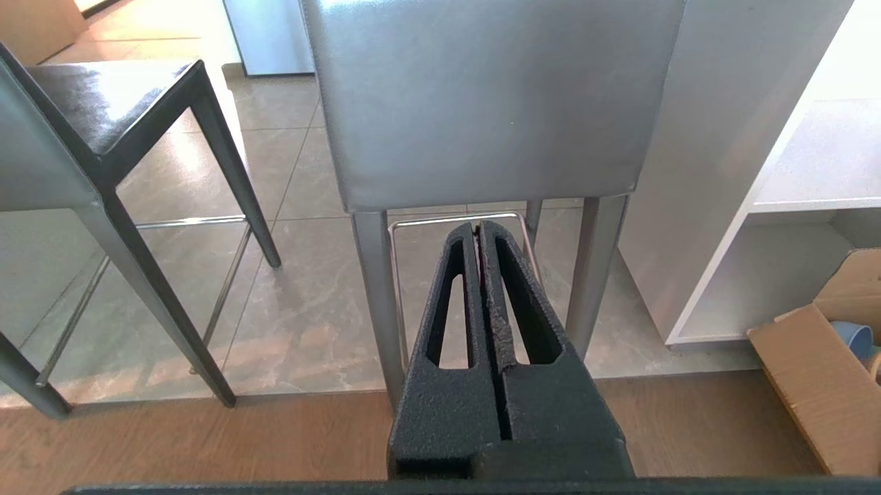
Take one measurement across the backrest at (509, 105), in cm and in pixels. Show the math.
Actual span ≈ 36.5 cm
Edges: (324, 105), (658, 105)
Apparent span = 658 − 324 = 334 px
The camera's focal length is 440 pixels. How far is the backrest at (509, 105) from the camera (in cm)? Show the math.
Depth = focal length × actual span / apparent span = 440 × 36.5 / 334 = 48.1 cm
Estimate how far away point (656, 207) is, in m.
0.924
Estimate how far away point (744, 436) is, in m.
0.875
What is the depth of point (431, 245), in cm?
130.5
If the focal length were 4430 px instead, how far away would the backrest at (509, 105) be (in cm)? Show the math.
Depth = focal length × actual span / apparent span = 4430 × 36.5 / 334 = 484.1 cm
